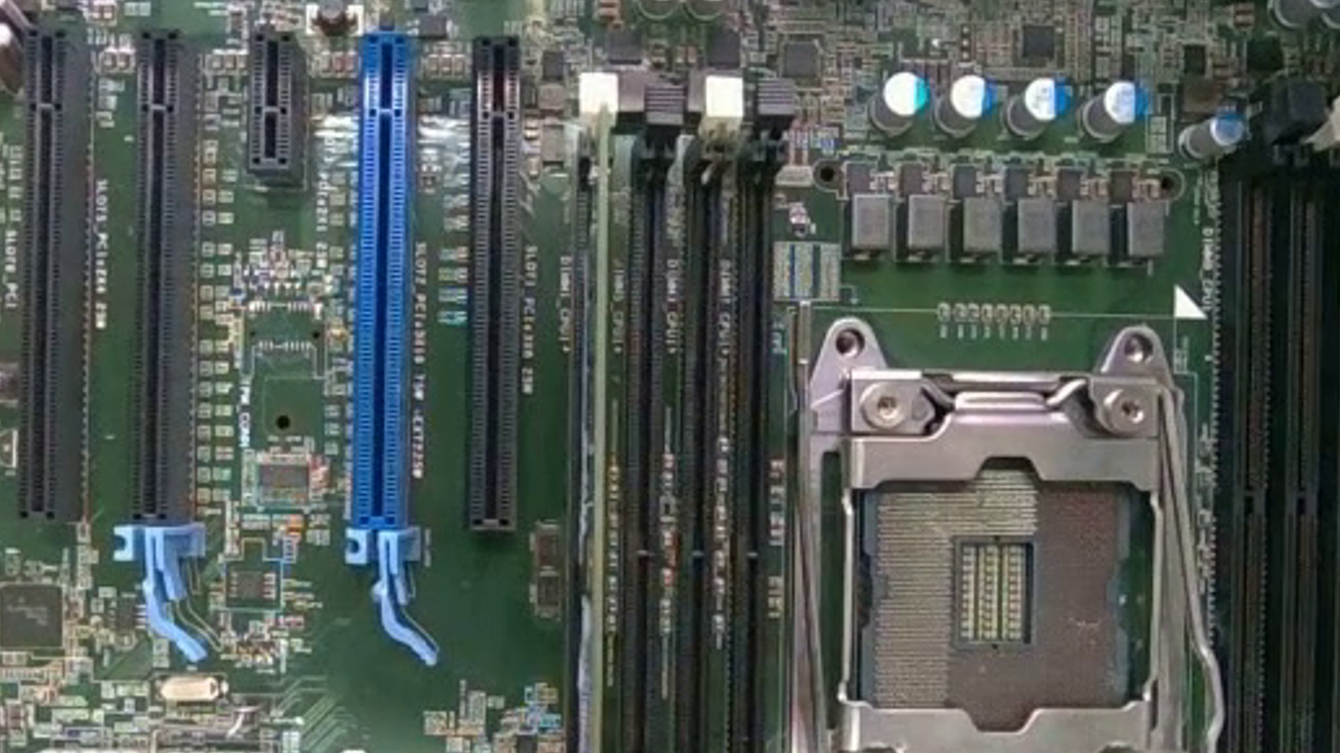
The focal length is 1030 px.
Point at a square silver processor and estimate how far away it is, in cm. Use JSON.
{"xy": [1003, 624], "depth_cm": 19.3}
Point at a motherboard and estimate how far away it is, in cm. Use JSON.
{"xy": [447, 382], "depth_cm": 19.4}
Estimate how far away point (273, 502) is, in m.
0.19
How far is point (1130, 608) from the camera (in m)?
0.19
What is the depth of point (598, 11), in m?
0.19
